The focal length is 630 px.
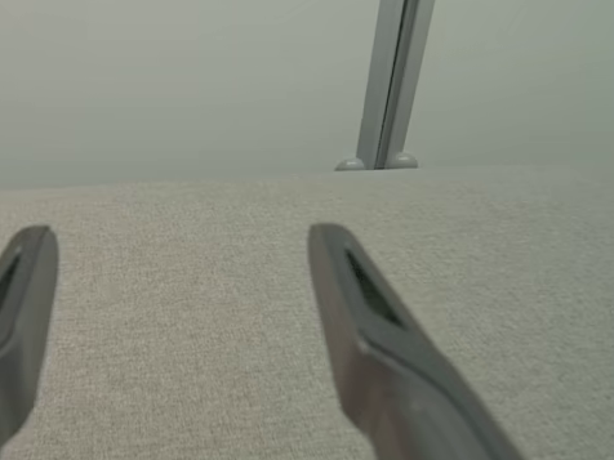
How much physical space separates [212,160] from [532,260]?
45.7 centimetres

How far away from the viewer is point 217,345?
0.301 metres

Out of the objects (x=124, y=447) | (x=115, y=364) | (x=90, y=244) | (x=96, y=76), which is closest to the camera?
(x=124, y=447)

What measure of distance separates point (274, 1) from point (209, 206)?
1.160 ft

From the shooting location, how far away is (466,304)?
1.146 ft

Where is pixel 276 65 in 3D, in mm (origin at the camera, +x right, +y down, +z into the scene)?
(-35, -192, 731)

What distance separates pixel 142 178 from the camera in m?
0.755

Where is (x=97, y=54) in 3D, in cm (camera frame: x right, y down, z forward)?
(-23.0, -19.4, 66.4)

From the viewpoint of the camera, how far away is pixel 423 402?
0.075 m

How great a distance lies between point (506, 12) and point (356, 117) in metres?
0.213

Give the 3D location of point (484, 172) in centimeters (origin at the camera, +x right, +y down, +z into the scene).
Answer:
(13.8, -4.6, 52.7)

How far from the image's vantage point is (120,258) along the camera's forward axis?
36.0 centimetres

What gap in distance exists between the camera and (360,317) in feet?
0.282

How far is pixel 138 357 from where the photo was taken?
0.289 metres

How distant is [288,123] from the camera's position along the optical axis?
0.775m

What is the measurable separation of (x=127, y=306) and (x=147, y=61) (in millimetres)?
440

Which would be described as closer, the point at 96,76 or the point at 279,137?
the point at 96,76

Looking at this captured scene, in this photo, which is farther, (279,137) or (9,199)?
(279,137)

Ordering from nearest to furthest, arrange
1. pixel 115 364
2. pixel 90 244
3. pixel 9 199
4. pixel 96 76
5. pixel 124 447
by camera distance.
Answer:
pixel 124 447 < pixel 115 364 < pixel 90 244 < pixel 9 199 < pixel 96 76

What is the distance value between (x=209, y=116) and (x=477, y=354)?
0.503m

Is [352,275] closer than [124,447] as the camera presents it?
Yes

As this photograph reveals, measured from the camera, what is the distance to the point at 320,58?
0.743 meters

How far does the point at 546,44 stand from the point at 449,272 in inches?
21.80
